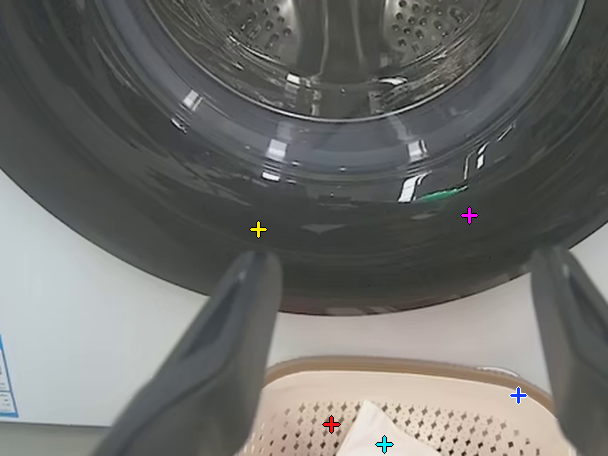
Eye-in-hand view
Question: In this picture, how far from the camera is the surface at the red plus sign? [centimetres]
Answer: 57.5 centimeters

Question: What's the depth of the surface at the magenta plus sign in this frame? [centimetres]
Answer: 45.5 centimeters

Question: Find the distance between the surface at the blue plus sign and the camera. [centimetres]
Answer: 54.3 centimeters

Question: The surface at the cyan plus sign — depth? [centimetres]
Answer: 56.0 centimeters

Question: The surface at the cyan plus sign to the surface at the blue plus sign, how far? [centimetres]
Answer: 12.7 centimeters

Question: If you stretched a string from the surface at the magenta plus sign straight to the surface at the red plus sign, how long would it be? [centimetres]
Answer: 24.1 centimeters

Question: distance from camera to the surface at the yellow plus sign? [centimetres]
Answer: 47.1 centimeters

